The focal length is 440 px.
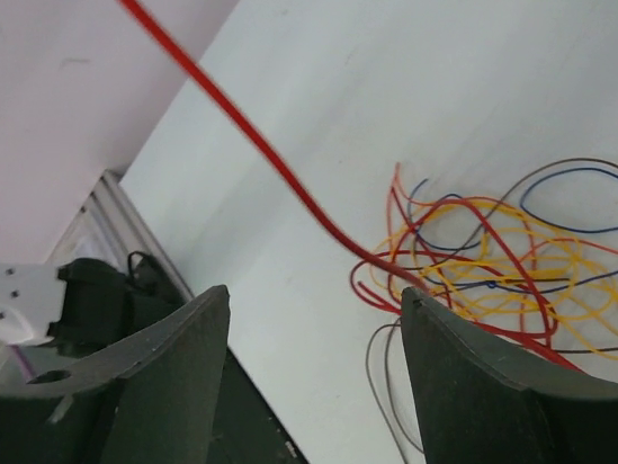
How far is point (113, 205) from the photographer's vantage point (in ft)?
2.137

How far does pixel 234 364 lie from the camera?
1.417ft

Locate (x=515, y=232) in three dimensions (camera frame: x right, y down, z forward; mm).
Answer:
(151, 0, 319)

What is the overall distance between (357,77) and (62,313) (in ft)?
1.154

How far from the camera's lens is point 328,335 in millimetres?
386

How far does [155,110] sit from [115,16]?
0.460ft

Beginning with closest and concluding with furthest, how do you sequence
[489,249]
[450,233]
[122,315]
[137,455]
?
1. [137,455]
2. [489,249]
3. [450,233]
4. [122,315]

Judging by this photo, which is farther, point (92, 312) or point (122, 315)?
point (122, 315)

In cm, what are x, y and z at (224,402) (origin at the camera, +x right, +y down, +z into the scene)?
(-8.2, 16.7, 42.5)

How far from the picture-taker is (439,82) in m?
0.394

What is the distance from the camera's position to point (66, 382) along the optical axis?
0.232ft

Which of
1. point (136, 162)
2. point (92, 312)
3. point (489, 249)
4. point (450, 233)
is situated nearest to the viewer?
point (489, 249)

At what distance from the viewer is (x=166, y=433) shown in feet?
0.286

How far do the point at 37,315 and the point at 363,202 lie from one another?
0.945 ft

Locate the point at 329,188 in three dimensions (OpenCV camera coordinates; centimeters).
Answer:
(2.0, -4.2, 43.1)

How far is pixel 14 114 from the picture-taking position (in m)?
0.579

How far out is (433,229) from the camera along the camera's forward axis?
1.168 ft

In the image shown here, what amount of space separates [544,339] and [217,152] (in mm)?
411

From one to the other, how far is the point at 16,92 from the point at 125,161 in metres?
0.172

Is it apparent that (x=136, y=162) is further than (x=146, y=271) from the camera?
Yes

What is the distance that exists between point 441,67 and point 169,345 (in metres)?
0.380

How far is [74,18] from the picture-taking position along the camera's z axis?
0.561 metres

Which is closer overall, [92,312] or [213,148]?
[92,312]
